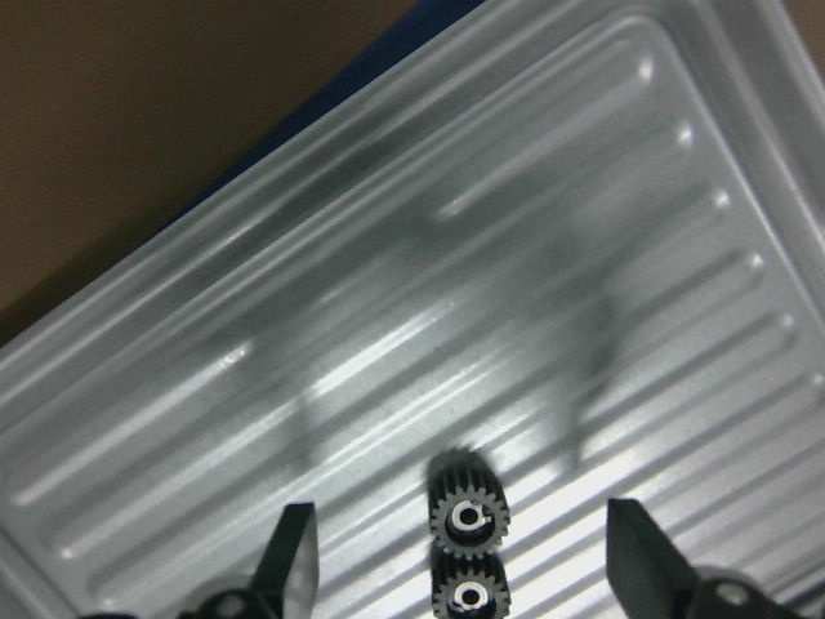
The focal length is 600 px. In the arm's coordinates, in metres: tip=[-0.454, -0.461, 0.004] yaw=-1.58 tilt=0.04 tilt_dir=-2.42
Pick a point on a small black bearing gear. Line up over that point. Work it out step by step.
Small black bearing gear: pixel (468, 503)
Spot straight below the gripper: (458, 522)
Error right in the picture ≈ 0.003 m
Error up in the picture ≈ 0.006 m
Picture right, in the arm's axes = (cos(yaw), sin(yaw)) = (cos(-1.58), sin(-1.58)) = (-0.009, -1.000)
Picture up, in the arm's axes = (-sin(yaw), cos(yaw)) = (1.000, -0.009)
Move = error right × picture right + error up × picture up = 0.003 × (-0.009, -1.000) + 0.006 × (1.000, -0.009) = (0.006, -0.003) m
New position = tip + move = (-0.454, -0.461) + (0.006, -0.003) = (-0.448, -0.464) m
Length of the move = √(0.006² + (-0.003)²) = 0.007 m
Lined up before moving (within 0.02 m)? 0.007 < 0.02, so yes
